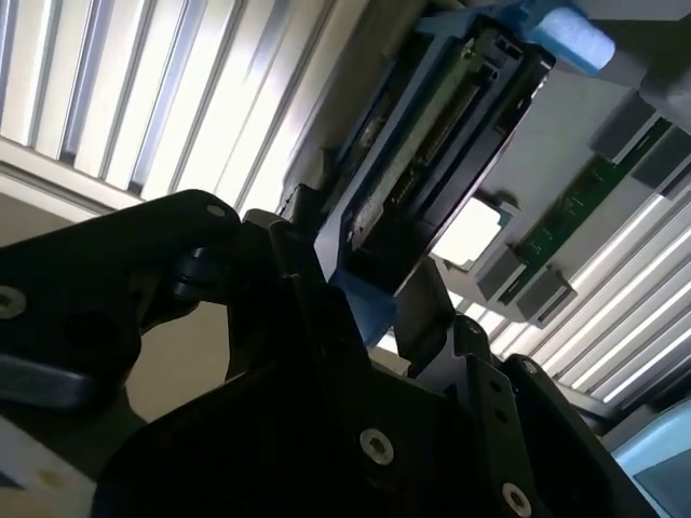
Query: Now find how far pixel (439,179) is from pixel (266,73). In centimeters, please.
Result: 16.5
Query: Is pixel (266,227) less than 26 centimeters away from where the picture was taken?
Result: Yes
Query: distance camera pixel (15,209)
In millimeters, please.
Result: 269
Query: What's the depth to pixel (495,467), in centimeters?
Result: 6.8
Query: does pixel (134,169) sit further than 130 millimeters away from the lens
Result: Yes
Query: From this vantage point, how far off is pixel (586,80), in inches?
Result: 9.1
